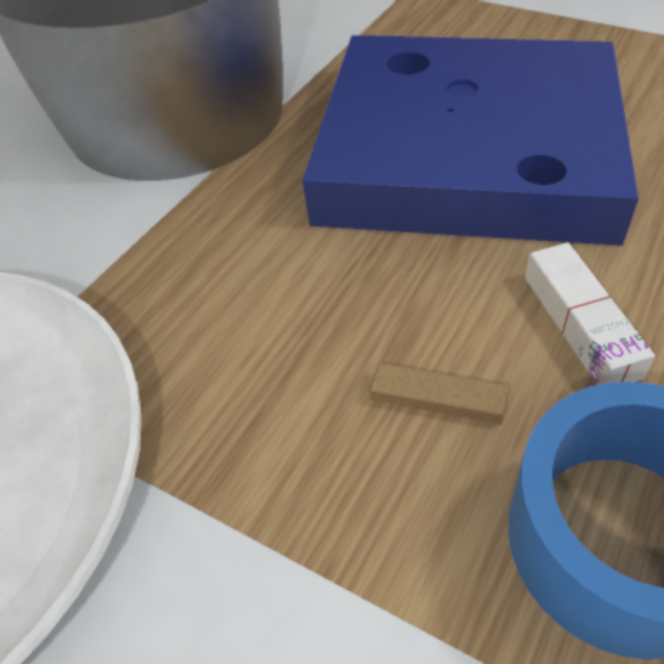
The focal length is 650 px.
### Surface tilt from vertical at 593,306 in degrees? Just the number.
90

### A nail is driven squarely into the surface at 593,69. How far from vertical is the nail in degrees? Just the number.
0

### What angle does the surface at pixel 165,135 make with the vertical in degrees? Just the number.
6

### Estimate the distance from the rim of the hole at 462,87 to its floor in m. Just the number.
0.004

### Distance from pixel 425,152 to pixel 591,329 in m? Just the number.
0.155

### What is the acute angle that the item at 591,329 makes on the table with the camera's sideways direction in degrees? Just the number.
74

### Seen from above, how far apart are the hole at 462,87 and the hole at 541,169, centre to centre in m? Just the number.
0.102

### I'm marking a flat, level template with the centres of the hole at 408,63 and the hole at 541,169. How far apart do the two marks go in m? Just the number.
0.151

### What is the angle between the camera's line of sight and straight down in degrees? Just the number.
40

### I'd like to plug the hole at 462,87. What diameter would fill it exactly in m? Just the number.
0.021

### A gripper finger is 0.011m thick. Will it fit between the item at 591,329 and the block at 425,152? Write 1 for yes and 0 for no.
1

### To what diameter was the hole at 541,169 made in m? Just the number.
0.029

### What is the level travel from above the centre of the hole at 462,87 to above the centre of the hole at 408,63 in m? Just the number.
0.052

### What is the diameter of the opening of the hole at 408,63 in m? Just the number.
0.032

